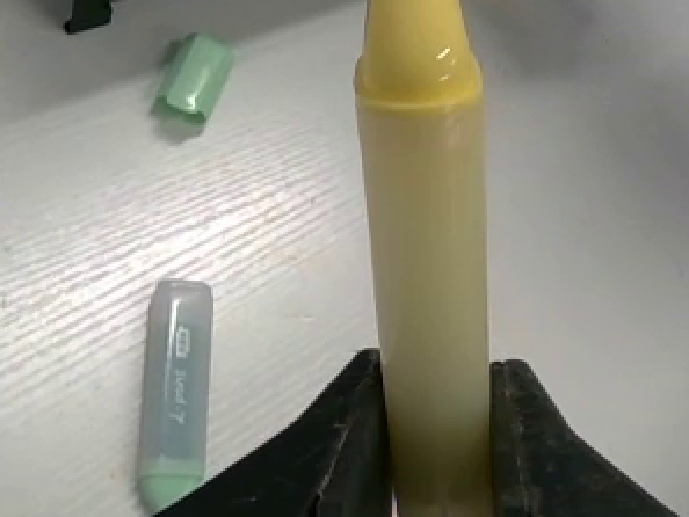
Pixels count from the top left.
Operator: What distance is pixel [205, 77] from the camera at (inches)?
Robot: approximately 16.2 inches
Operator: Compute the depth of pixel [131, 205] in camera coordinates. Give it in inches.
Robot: approximately 15.4 inches
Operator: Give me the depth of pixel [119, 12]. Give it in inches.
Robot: approximately 16.7 inches
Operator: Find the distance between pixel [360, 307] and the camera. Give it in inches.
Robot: approximately 16.0 inches
